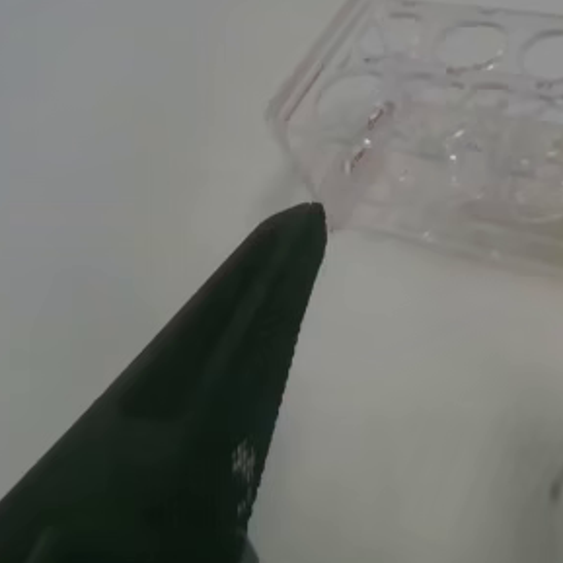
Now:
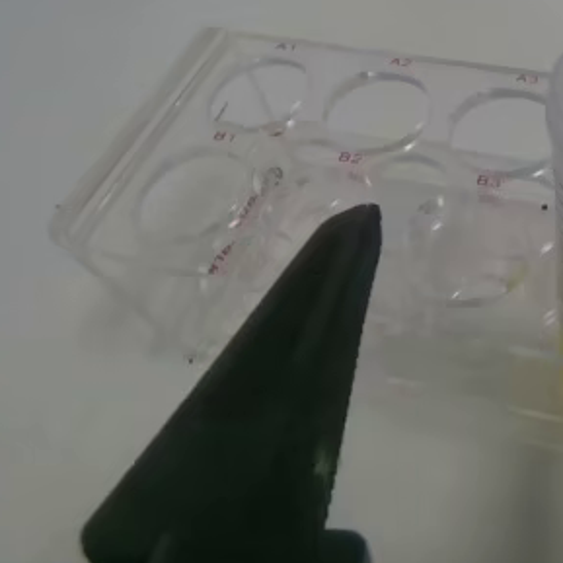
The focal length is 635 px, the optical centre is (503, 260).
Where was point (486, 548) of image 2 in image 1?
[537, 338]
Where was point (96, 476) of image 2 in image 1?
hidden
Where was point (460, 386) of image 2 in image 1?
[524, 239]
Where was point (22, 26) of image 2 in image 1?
out of view
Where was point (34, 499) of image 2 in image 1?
hidden
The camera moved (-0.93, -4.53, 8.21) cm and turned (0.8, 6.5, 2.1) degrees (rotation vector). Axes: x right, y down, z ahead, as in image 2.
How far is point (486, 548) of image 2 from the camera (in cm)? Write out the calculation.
Same point in image 1: (537, 338)
Lens distortion: small
Without the rotation = (537, 338) rotated by (-0.8, -6.5, -2.1) degrees = (468, 347)
Shift in y = 347 - 548 = -201 px
Pixels from centre = 347 - 260 = 87 px
Depth = (focal length · move down - pixels from centre · move ahead) / shift = (635 · (-4.53) - 87 · 8.21) / (-201) = (-2876.55 - 714.27) / (-201) = -3590.82 / (-201) = 17.9 cm
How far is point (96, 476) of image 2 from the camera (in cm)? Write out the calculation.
Same point in image 1: hidden, so can't triangulate
Depth by eye ≈ 19.4 cm
